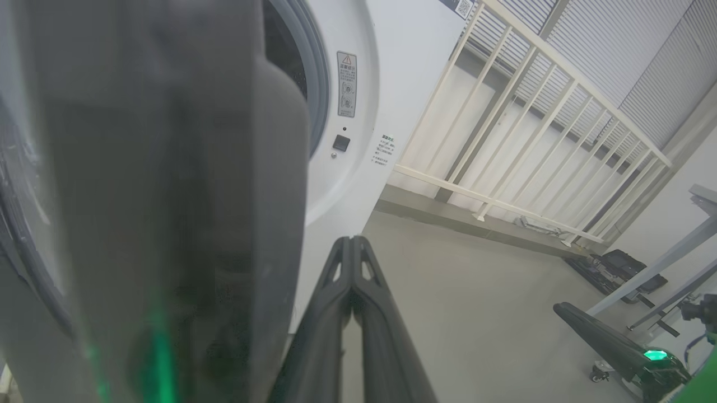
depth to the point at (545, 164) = 1.56 meters
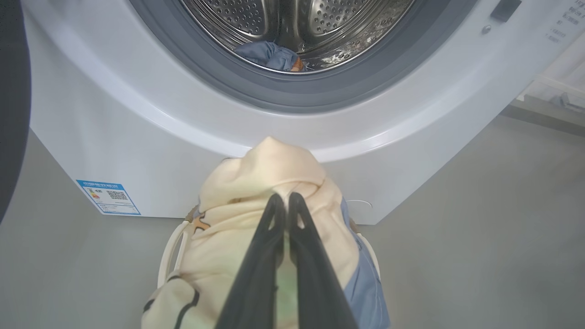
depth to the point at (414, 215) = 0.59 meters
